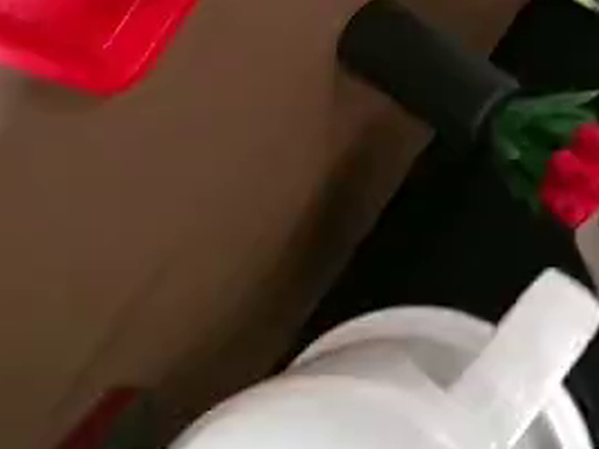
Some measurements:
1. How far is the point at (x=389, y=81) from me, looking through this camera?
~0.954 metres
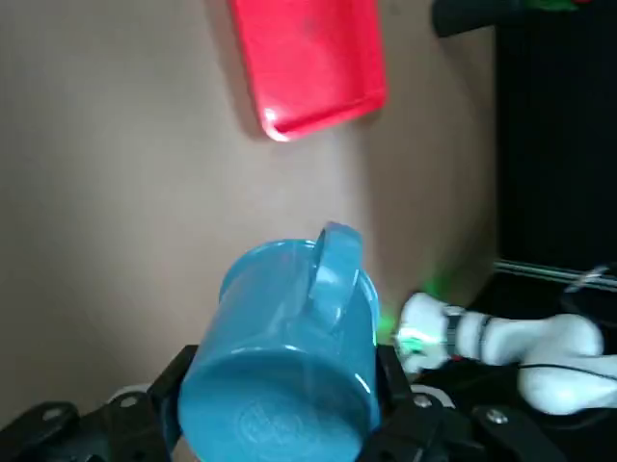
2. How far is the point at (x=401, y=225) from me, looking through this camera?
~0.903 metres
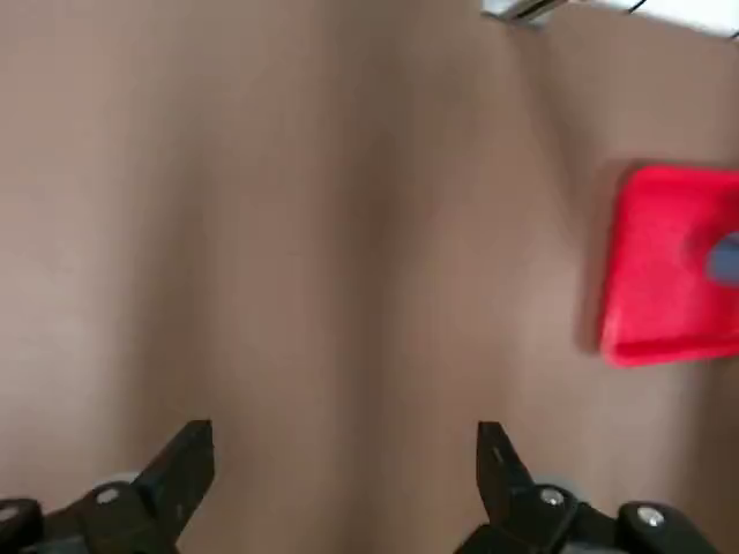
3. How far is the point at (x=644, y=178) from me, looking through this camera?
~0.555 metres
